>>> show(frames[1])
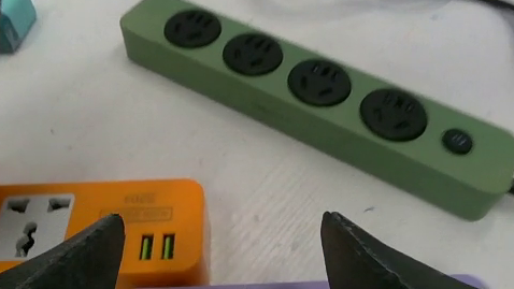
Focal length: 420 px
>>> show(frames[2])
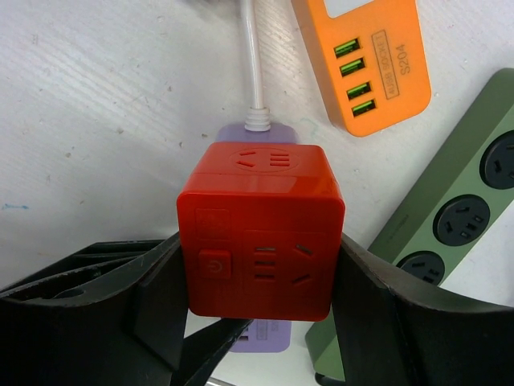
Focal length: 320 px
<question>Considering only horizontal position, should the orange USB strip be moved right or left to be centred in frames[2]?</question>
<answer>left</answer>
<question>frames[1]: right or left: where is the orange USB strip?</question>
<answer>left</answer>
